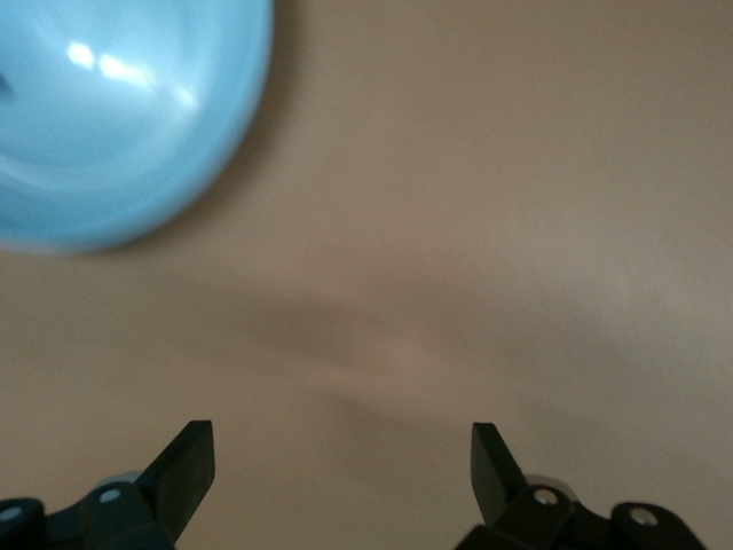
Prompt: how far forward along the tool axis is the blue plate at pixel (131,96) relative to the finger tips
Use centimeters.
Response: 5.0 centimeters

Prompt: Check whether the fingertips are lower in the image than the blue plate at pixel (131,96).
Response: Yep

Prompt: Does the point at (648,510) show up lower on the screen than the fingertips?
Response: Yep

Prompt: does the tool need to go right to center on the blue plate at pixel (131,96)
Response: Nope

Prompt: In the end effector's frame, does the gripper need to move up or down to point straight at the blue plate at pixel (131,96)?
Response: Up

